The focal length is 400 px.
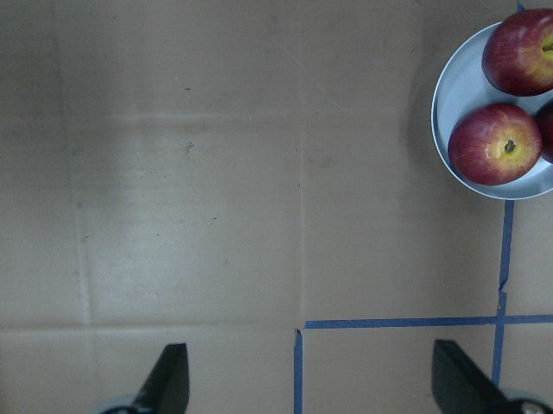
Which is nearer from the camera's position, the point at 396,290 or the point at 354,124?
the point at 354,124

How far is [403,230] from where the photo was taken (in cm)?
45.0

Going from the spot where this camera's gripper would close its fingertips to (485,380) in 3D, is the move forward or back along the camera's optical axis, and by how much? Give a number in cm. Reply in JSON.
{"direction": "back", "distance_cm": 4.5}

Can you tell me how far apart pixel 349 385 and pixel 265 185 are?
0.857 feet

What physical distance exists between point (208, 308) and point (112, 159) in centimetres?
19.7

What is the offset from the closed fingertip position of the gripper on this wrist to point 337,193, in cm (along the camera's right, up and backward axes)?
(5.4, 7.4, -28.2)

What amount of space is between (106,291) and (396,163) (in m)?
0.36

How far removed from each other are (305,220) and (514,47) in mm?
257

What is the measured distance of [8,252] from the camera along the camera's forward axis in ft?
1.47

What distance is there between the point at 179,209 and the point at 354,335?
0.25 metres

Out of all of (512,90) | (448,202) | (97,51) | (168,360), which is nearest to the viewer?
(168,360)

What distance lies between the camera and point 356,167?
43.8cm

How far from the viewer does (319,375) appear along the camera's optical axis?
478mm

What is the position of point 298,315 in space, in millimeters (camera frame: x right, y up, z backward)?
(24, -124, -465)

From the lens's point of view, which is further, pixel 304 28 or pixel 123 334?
pixel 123 334

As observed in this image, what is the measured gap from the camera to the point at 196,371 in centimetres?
47.6

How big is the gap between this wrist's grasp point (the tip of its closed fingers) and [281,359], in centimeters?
33.6

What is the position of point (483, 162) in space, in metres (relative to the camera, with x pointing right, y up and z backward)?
(0.192, 0.043, -0.374)

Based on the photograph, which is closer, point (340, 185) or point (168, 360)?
point (168, 360)

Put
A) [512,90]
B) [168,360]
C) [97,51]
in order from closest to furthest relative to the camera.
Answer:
[168,360] < [512,90] < [97,51]

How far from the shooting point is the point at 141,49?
0.41 meters

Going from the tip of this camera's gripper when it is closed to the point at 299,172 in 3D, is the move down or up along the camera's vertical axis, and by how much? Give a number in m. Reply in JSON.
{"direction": "up", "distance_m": 0.097}

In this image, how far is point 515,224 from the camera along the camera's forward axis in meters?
0.45

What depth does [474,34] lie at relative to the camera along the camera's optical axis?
39.6cm

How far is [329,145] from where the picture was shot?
17.07 inches

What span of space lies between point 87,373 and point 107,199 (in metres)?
0.21

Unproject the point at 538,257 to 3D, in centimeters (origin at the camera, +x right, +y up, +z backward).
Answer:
(29.9, -5.6, -45.7)
